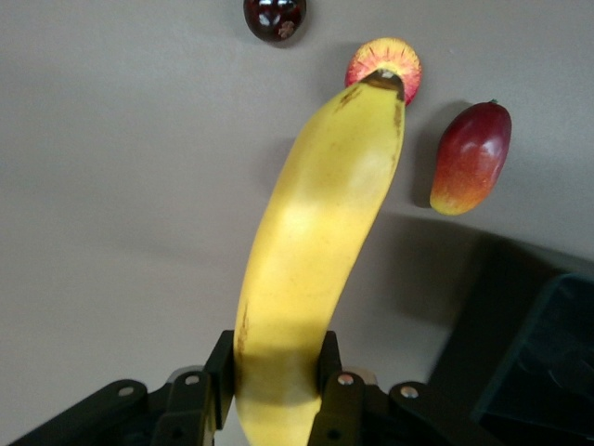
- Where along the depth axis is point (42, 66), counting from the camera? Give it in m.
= 0.407
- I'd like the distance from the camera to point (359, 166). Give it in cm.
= 11.3
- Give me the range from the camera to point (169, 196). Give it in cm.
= 44.6
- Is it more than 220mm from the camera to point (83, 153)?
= yes
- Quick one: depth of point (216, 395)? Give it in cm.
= 12.4
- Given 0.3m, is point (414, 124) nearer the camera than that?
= no
